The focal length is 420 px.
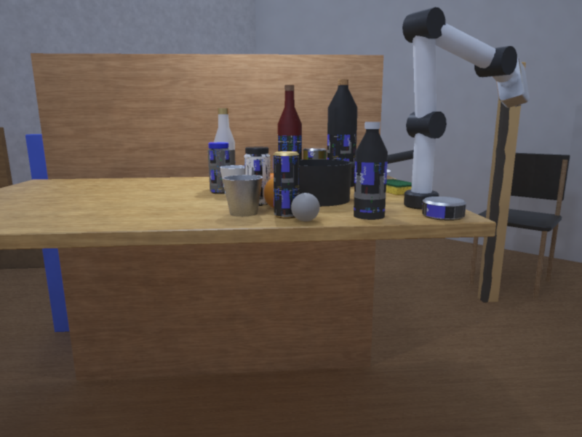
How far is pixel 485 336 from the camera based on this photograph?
2.130 metres

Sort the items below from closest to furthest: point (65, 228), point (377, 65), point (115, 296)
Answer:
point (65, 228), point (377, 65), point (115, 296)

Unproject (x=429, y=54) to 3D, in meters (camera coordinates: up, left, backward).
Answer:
(0.340, -0.288, -0.867)

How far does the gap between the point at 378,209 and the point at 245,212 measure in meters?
0.275

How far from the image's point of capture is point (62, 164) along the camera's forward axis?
1578 millimetres

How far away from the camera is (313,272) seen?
1.751 m

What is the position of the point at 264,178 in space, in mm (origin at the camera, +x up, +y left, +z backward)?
(92, 62, -973)

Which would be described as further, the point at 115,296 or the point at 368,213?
the point at 115,296

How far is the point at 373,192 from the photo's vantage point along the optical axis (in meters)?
0.835

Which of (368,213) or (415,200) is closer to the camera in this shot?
(368,213)

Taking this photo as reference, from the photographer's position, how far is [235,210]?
0.879 metres

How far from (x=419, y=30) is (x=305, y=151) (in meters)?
0.527

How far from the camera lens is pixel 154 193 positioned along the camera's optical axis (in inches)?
46.09

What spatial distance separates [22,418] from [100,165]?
0.987 meters

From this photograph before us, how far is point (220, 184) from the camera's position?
3.740ft

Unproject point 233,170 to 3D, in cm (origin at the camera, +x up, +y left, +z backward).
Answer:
(12.3, 14.7, -107.7)

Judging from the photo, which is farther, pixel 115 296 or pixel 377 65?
pixel 115 296

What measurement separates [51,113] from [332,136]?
3.467ft

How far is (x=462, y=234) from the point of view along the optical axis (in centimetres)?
82.4

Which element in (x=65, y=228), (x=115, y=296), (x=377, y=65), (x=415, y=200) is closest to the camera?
(x=65, y=228)

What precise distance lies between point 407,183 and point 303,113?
2.018ft

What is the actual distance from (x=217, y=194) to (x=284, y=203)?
1.142 ft

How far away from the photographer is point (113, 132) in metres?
1.564
